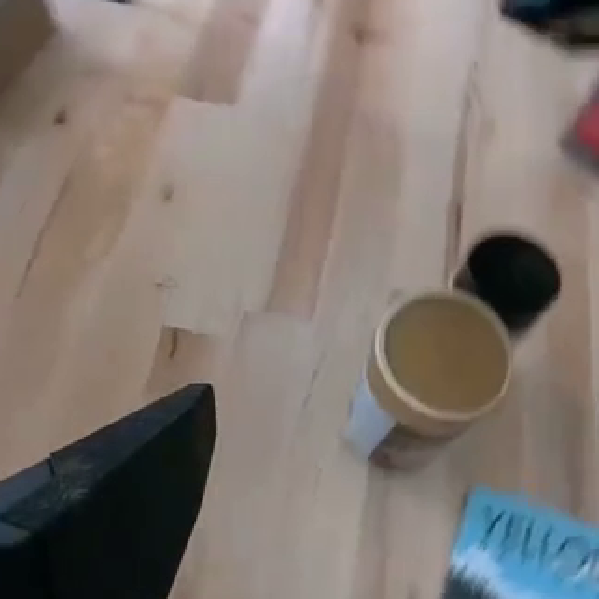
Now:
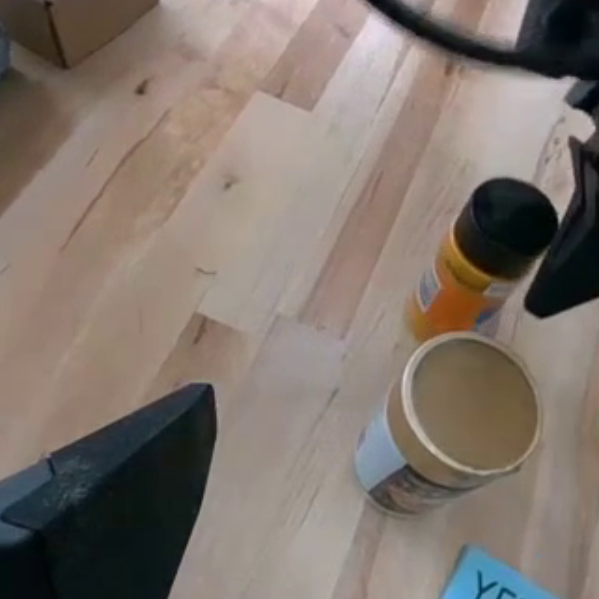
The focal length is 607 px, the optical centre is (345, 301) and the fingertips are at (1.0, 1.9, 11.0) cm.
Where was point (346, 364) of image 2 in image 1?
[319, 345]
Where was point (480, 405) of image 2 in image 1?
[452, 355]
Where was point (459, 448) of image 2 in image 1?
[442, 399]
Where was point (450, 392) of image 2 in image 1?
[422, 349]
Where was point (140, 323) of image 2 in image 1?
[114, 349]
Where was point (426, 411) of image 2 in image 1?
[403, 372]
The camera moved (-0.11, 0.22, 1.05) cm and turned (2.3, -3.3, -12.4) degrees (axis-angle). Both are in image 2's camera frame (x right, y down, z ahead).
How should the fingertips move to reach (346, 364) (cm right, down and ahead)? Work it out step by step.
Match in image 1: (319, 345)
Lens distortion: small
Corrected for the turn = (319, 345) rotated by (-2.3, 3.3, 12.4) degrees = (342, 366)
Shift in x = 342 - 346 = -4 px, too small to triangulate
Depth by eye ≈ 35.4 cm
Right of the camera = (x - centre x) * depth / focal length = (346 - 345) * 35.4 / 607 = 0.1 cm
Down from the camera = (y - centre y) * depth / focal length = (364 - 301) * 35.4 / 607 = 3.7 cm
Offset = (right, down, depth) - fingertips = (0.1, 3.7, 35.4) - (1.0, 1.9, 11.0) = (-0.9, 1.8, 24.4) cm
Is that point where the fingertips would close? no
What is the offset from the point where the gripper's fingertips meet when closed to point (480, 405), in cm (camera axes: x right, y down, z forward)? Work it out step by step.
Match in image 1: (452, 355)
Lens distortion: small
Corrected for the turn = (452, 355) rotated by (-2.3, 3.3, 12.4) degrees = (472, 406)
Shift in x = 472 - 480 = -8 px, too small to triangulate
Depth by eye ≈ 23.7 cm
Right of the camera = (x - centre x) * depth / focal length = (480 - 345) * 23.7 / 607 = 5.3 cm
Down from the camera = (y - centre y) * depth / focal length = (405 - 301) * 23.7 / 607 = 4.1 cm
Offset = (right, down, depth) - fingertips = (5.3, 4.1, 23.7) - (1.0, 1.9, 11.0) = (4.3, 2.2, 12.7) cm
Is that point where the fingertips would close? no
